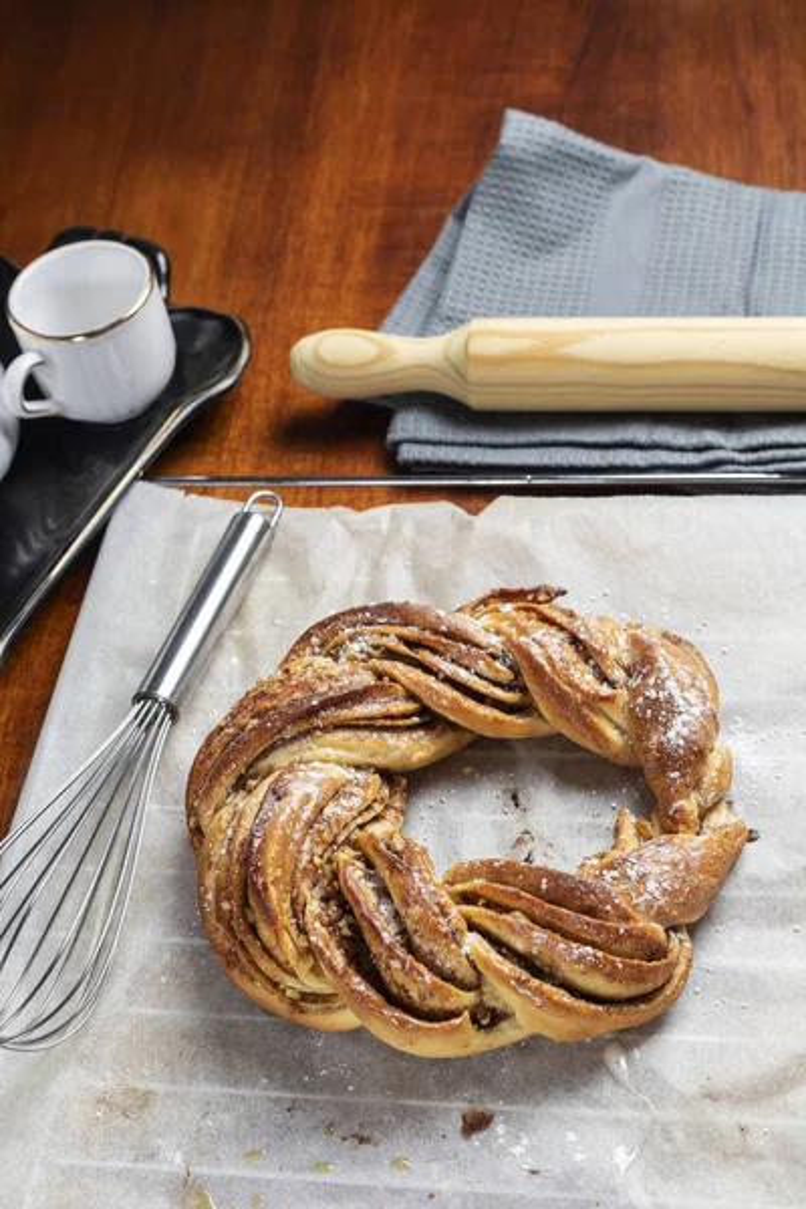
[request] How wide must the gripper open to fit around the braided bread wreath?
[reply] ~21.4 centimeters
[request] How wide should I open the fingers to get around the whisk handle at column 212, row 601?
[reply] ~2.1 centimeters
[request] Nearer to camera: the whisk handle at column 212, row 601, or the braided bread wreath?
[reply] the braided bread wreath
